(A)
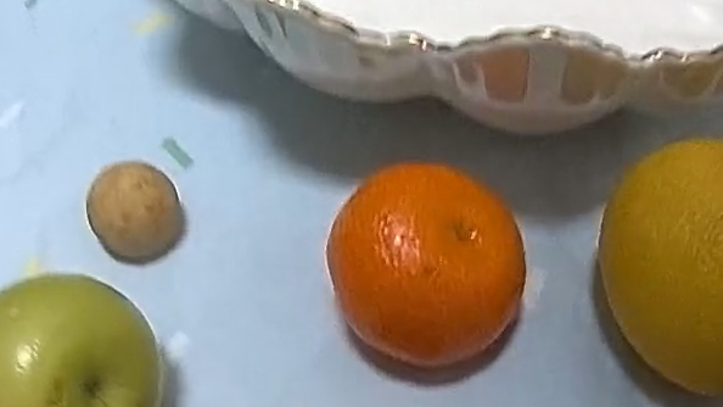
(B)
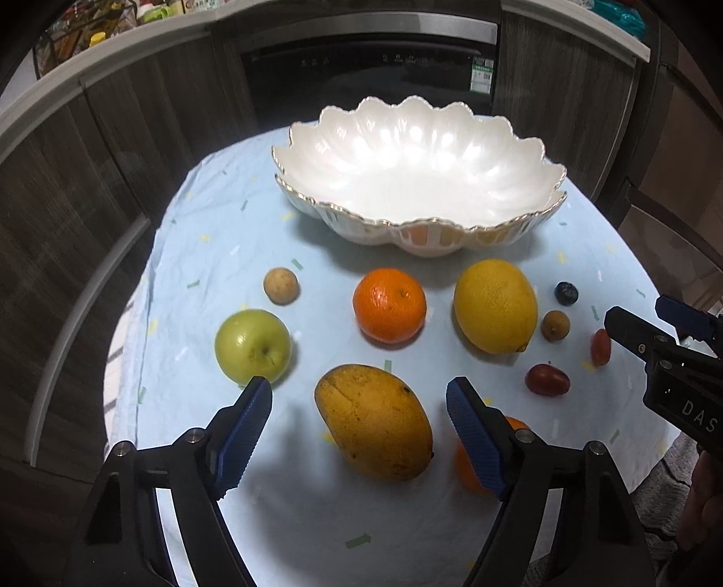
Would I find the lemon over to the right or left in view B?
right
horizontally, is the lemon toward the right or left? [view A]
right
